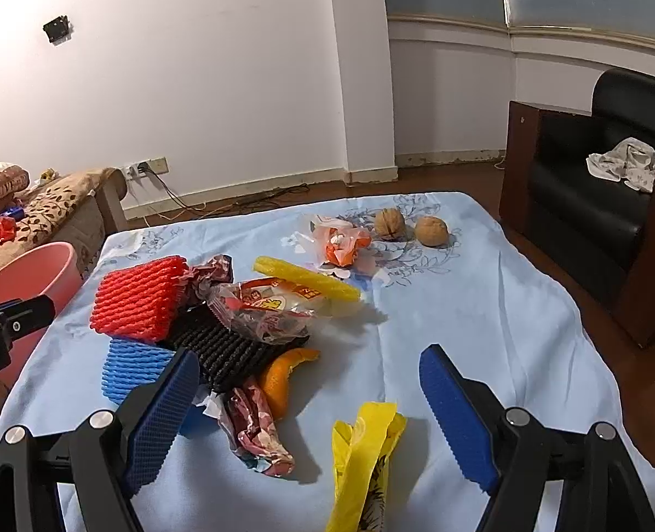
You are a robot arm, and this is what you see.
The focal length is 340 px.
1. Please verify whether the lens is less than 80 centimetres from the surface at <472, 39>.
Nope.
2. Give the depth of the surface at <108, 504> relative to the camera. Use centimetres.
About 4.2 centimetres.
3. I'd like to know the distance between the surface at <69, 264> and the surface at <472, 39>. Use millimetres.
About 2258 millimetres.
